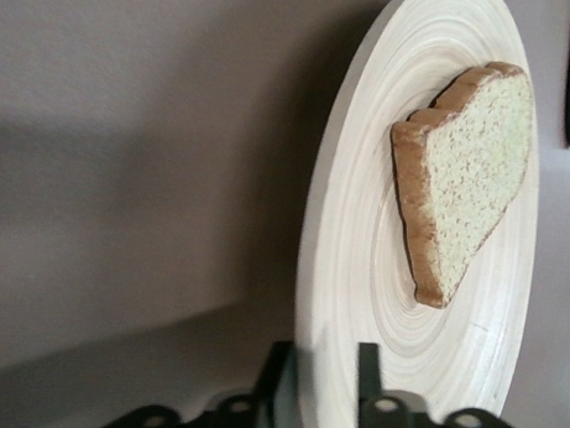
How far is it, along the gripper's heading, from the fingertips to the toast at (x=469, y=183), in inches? 4.6 inches
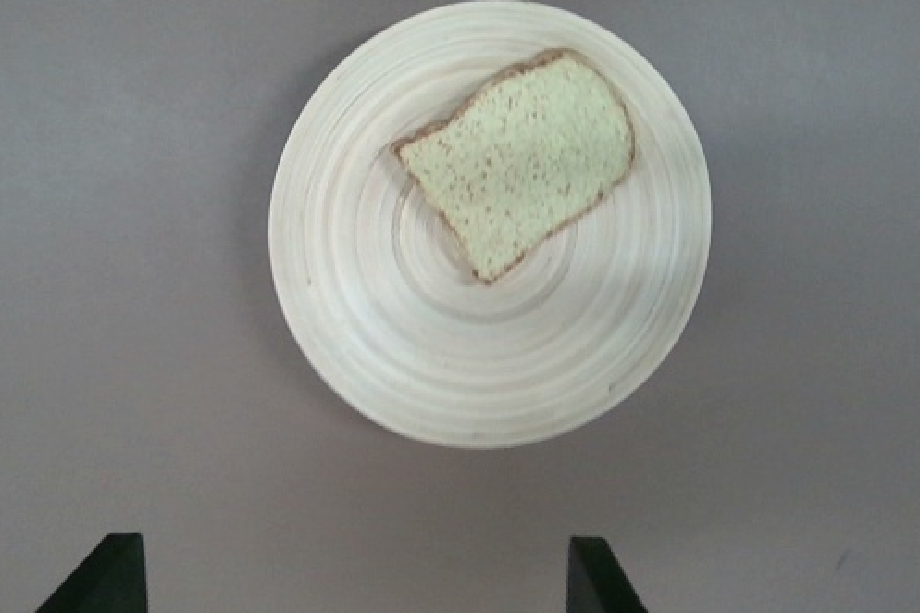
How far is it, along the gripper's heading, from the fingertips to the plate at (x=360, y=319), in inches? 13.8 inches
